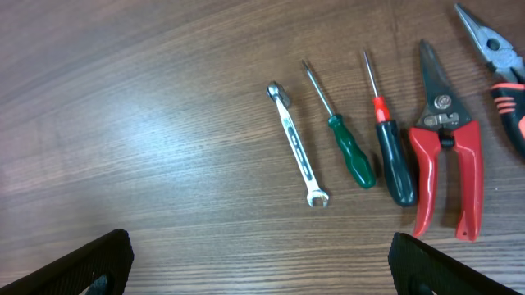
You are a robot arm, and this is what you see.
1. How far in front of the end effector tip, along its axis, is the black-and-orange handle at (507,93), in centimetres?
~13.4 centimetres
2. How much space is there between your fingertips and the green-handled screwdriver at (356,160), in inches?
~6.6 inches
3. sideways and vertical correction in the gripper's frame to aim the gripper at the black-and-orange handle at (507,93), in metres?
right: 0.192 metres, then up: 0.024 metres
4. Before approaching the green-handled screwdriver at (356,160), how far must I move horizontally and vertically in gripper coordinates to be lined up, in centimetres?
right: 8.5 centimetres, then down: 3.9 centimetres
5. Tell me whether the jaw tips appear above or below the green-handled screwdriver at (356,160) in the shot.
below
